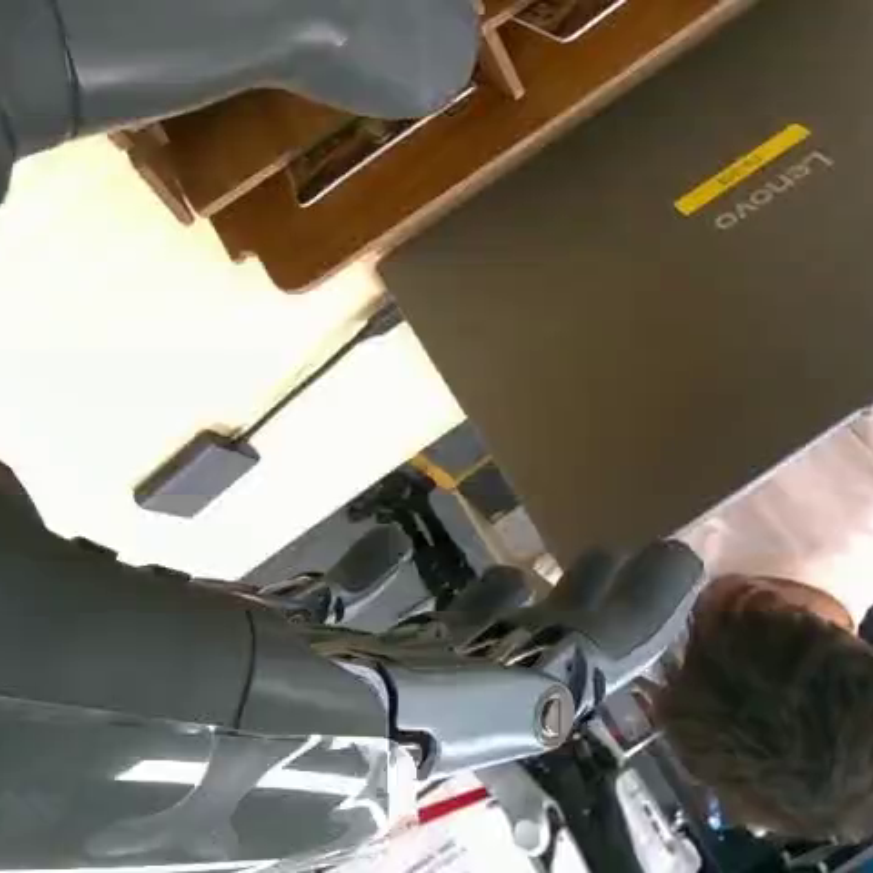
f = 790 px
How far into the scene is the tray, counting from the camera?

The tray is at a depth of 20.8 cm.

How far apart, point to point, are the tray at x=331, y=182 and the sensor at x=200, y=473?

Measured point to point, the tray and the sensor are 35.2 cm apart.

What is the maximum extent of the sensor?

The actual length of the sensor is close to 7.3 cm.

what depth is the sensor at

The z-distance from the camera to the sensor is 51.3 cm.

